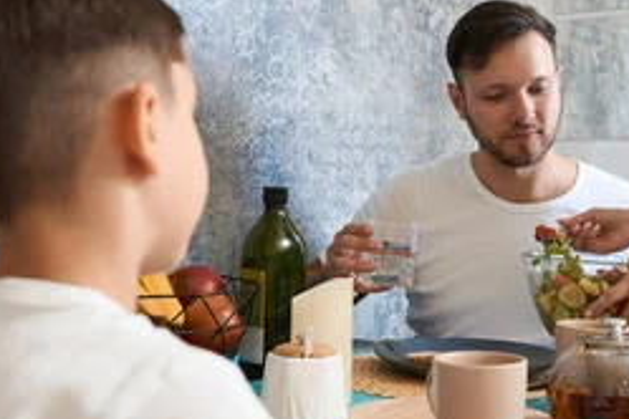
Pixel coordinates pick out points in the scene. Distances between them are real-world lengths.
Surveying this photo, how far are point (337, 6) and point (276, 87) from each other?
0.91 ft

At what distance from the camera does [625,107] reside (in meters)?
2.76

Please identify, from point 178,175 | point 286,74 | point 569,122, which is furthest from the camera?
point 569,122

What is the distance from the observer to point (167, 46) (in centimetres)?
70

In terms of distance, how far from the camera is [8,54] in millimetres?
644

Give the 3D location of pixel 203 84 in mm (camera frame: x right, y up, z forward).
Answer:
(-220, 251, 2088)

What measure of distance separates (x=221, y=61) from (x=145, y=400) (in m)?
1.63

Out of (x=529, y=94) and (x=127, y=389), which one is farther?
(x=529, y=94)

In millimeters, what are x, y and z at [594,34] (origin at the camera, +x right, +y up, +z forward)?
(779, 487, 2816)

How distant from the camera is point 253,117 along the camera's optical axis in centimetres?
221

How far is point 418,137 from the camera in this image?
8.67ft

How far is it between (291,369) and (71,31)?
55 cm

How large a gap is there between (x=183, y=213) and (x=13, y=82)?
5.7 inches

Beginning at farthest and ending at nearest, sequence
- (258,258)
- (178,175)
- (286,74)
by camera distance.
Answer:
(286,74)
(258,258)
(178,175)

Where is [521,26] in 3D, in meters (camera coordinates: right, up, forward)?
(0.40, 0.36, 1.99)

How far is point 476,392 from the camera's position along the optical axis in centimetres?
96

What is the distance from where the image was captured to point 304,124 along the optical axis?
2337 millimetres

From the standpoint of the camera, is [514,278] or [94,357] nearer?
[94,357]

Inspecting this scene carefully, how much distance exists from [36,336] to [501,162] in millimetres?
1546

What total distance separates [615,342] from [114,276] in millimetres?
572

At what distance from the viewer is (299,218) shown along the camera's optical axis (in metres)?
2.34

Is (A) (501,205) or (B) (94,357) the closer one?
(B) (94,357)

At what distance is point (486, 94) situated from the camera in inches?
78.6
